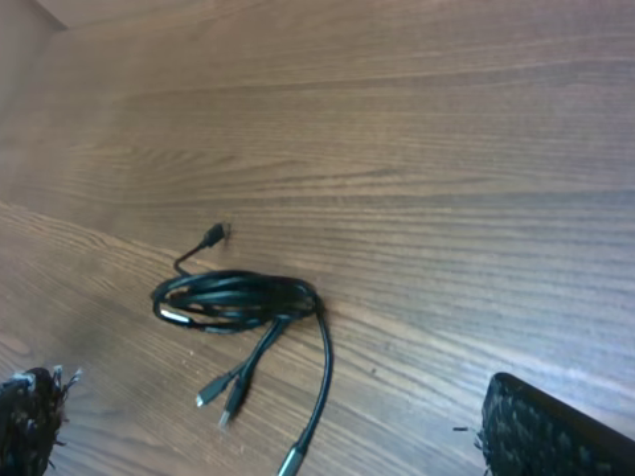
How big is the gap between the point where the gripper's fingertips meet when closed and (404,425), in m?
0.225

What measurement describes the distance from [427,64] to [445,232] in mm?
163

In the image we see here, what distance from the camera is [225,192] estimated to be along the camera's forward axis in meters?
0.445

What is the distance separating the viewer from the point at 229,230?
42.2cm

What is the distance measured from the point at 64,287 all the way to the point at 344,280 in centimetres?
38.0

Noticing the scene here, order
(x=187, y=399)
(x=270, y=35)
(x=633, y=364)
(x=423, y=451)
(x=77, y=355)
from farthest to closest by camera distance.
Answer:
1. (x=270, y=35)
2. (x=77, y=355)
3. (x=187, y=399)
4. (x=423, y=451)
5. (x=633, y=364)

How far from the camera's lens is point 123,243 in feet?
1.605

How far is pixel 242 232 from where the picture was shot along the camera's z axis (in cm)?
41.4

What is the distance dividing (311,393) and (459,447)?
4.21 inches

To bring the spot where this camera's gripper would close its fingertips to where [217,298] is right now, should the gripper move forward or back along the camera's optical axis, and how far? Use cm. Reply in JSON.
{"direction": "forward", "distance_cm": 18.0}

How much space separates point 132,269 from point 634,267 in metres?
0.441

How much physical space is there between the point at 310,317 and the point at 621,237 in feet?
0.702

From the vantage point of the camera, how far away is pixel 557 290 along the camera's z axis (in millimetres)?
282

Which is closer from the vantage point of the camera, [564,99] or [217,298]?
[217,298]

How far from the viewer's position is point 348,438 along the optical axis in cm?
30.2

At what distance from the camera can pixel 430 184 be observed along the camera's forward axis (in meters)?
0.346

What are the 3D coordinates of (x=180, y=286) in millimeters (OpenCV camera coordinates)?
(-92, 32, 280)

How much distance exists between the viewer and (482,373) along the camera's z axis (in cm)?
28.2

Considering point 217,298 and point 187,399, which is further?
point 187,399

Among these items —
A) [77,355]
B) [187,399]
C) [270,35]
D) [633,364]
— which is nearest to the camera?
[633,364]

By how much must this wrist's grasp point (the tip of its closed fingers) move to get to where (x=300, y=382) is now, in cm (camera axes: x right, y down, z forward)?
(-0.4, 7.8, 23.8)

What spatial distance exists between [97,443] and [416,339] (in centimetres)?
32.3

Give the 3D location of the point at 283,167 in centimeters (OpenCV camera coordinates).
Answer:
(-3.4, -7.0, 42.2)

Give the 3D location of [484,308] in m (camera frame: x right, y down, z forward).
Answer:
(0.110, 0.047, 0.296)

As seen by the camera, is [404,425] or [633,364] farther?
[404,425]

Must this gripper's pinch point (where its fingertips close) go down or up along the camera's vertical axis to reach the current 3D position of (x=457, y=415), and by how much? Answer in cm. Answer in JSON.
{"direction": "down", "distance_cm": 7.8}

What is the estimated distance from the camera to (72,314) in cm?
48.5
